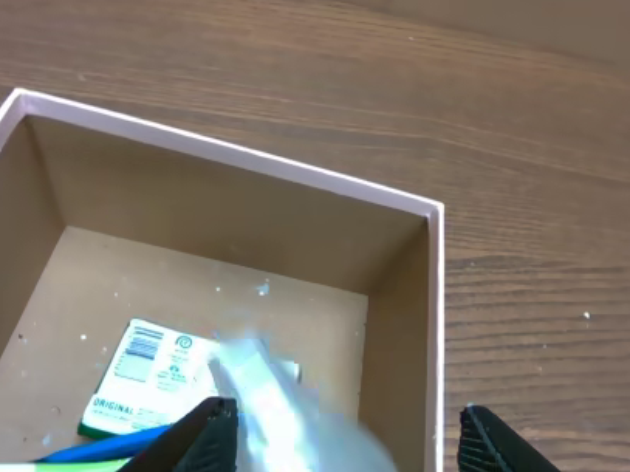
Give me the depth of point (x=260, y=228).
0.263 metres

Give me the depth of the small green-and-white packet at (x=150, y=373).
0.231 metres

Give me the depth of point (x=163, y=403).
0.226 metres

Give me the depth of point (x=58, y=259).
0.281 metres

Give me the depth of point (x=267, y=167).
0.223 metres

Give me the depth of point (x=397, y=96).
0.418 metres

